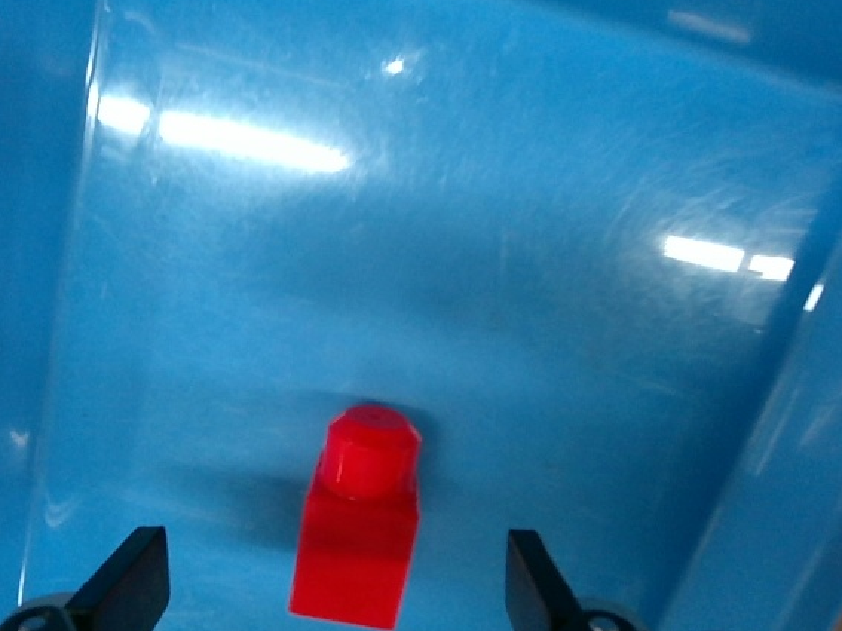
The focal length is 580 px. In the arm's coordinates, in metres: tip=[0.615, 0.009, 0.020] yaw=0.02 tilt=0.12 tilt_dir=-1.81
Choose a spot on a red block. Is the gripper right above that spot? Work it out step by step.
Red block: at (360, 518)
Where the gripper would land: (336, 563)
Offset right in the picture ≈ 0.007 m
Offset up in the picture ≈ 0.017 m
Picture right, in the arm's axes = (cos(yaw), sin(yaw)) = (cos(0.02), sin(0.02)) = (1.000, 0.020)
Picture up, in the arm's axes = (-sin(yaw), cos(yaw)) = (-0.020, 1.000)
Move = offset right × picture right + offset up × picture up = 0.007 × (1.000, 0.020) + 0.017 × (-0.020, 1.000) = (0.007, 0.017) m
Target = tip + move = (0.615, 0.009) + (0.007, 0.017) = (0.622, 0.026) m
Length of the move = √(0.007² + 0.017²) = 0.018 m
Lined up (within 0.02 m)? 0.018 < 0.02, so yes
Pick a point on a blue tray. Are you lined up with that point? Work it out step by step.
Blue tray: at (527, 217)
Where the gripper would land: (336, 563)
Offset right in the picture ≈ 0.055 m
Offset up in the picture ≈ 0.097 m
Picture right, in the arm's axes = (cos(yaw), sin(yaw)) = (cos(0.02), sin(0.02)) = (1.000, 0.020)
Picture up, in the arm's axes = (-sin(yaw), cos(yaw)) = (-0.020, 1.000)
Move = offset right × picture right + offset up × picture up = 0.055 × (1.000, 0.020) + 0.097 × (-0.020, 1.000) = (0.053, 0.098) m
Target = tip + move = (0.615, 0.009) + (0.053, 0.098) = (0.668, 0.107) m
Length of the move = √(0.053² + 0.098²) = 0.111 m
Lined up (within 0.02 m)? 0.111 ≥ 0.02, so no
